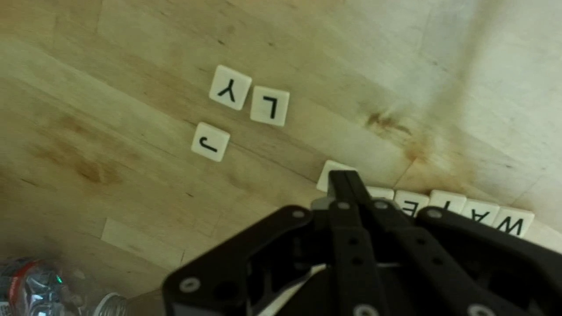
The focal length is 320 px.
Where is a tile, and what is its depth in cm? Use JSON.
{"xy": [231, 84], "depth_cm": 16.7}
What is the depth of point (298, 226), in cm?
11.4
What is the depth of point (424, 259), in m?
0.089
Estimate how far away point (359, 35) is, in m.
0.153
